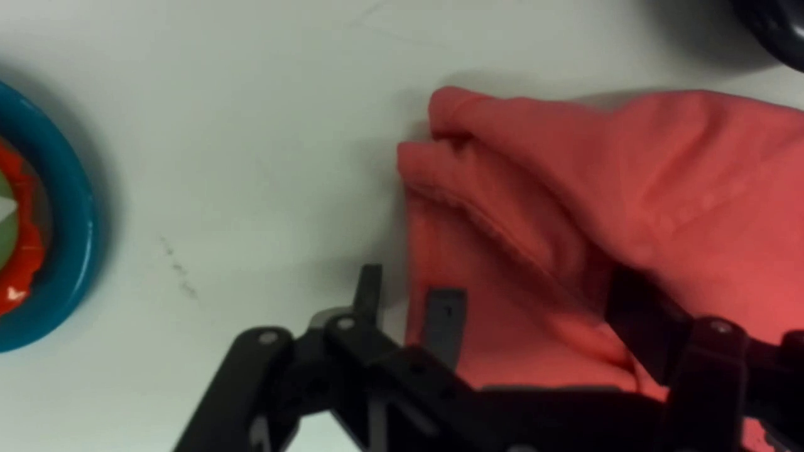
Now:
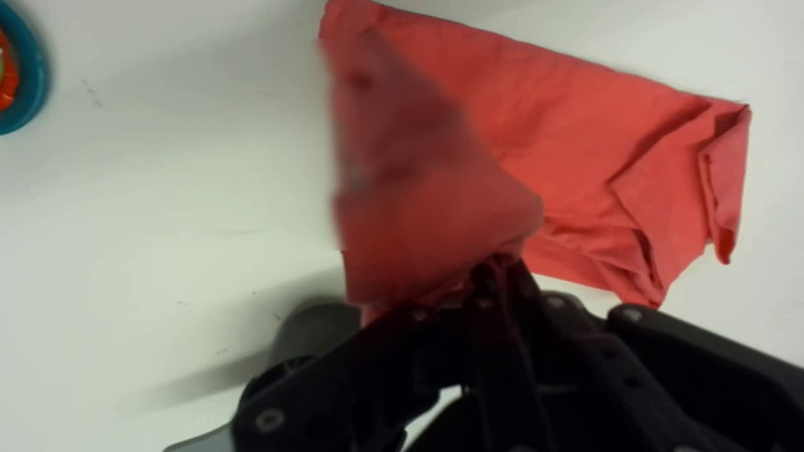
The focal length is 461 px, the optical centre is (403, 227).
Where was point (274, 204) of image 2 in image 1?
out of view
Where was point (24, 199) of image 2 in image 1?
out of view
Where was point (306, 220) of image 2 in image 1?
out of view
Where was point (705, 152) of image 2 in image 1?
out of view
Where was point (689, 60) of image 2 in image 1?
out of view
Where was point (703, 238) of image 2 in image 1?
out of view
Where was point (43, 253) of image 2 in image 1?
out of view
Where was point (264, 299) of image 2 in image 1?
out of view
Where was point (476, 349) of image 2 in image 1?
on the gripper
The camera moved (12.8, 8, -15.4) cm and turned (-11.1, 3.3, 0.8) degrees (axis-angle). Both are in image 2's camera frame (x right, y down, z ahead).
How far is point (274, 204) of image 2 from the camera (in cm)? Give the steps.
Match in image 1: out of view, so can't triangulate
Depth ~ 35.4 cm
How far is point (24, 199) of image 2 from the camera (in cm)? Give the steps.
Match in image 1: out of view, so can't triangulate
Depth ~ 34.1 cm
